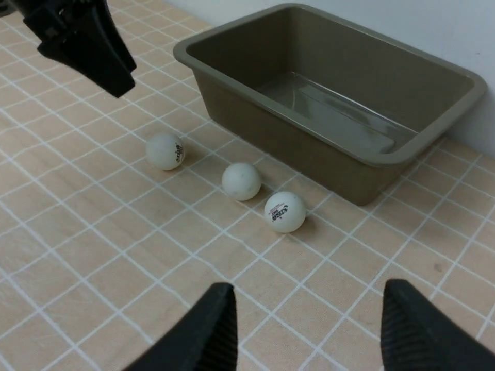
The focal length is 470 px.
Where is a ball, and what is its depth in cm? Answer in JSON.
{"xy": [284, 205], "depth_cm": 44.0}
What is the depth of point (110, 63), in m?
0.418
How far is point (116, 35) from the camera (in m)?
0.461
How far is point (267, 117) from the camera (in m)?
0.493
